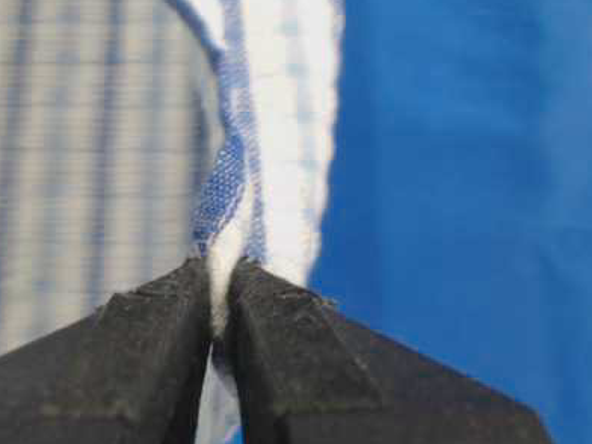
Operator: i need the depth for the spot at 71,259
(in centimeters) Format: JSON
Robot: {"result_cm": 24.3}
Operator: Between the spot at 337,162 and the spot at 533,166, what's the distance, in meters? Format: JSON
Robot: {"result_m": 0.050}
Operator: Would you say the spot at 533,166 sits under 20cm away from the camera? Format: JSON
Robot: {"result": false}
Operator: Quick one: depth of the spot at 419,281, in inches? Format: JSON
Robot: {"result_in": 9.6}
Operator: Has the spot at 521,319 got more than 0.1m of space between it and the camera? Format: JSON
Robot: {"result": true}
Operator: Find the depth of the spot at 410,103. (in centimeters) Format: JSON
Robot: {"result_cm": 25.7}
